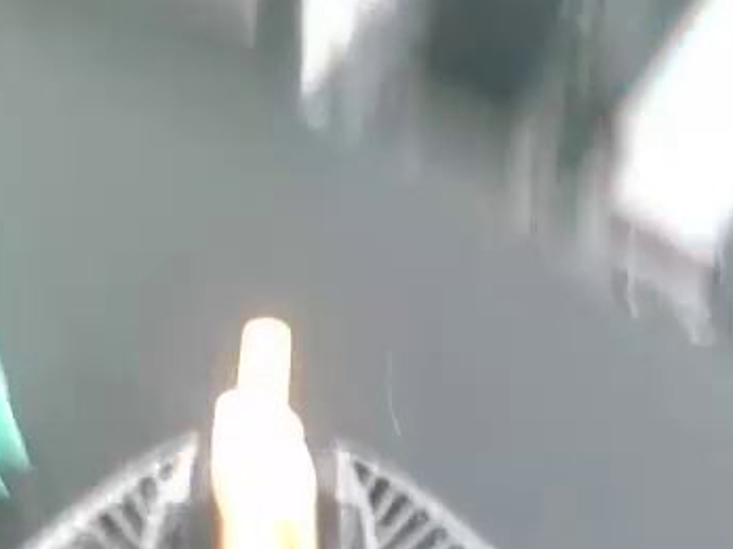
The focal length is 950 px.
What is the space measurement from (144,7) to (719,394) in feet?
1.231

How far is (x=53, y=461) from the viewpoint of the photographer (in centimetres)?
34.1

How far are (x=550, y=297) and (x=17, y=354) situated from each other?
259 mm

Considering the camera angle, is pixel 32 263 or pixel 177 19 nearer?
pixel 32 263

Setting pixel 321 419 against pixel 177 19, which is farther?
pixel 177 19

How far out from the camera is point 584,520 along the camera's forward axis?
1.311 feet

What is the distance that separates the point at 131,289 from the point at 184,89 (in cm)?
14.8

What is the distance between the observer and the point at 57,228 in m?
0.417

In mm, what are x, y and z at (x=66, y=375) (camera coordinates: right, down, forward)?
(-117, 39, 367)

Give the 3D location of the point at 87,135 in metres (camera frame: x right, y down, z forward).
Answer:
(-0.136, -0.068, 0.463)

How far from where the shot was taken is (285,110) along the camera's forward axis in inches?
20.65

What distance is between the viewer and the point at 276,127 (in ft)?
1.683

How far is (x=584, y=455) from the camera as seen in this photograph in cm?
42.4

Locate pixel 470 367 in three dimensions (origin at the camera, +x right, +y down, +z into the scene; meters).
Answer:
(0.048, 0.042, 0.438)

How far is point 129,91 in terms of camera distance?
1.625 feet

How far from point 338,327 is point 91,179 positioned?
135mm

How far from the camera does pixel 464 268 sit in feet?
1.583

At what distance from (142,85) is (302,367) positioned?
19.2 centimetres

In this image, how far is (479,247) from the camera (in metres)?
0.496

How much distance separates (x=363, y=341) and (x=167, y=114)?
0.541ft
